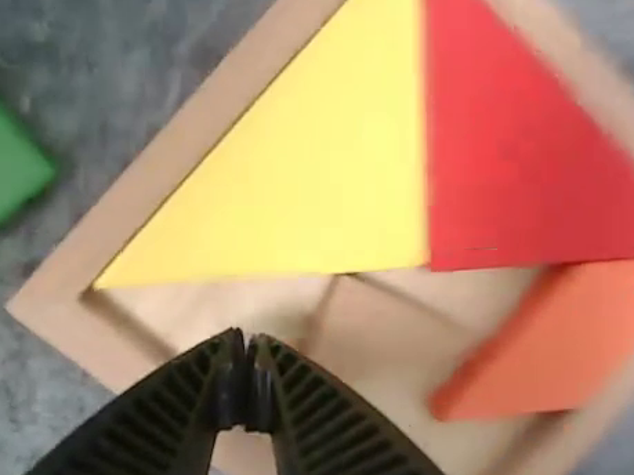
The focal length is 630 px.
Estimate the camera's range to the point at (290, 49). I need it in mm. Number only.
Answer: 131
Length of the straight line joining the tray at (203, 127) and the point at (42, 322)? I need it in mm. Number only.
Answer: 53
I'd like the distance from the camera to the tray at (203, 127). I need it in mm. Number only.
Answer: 129
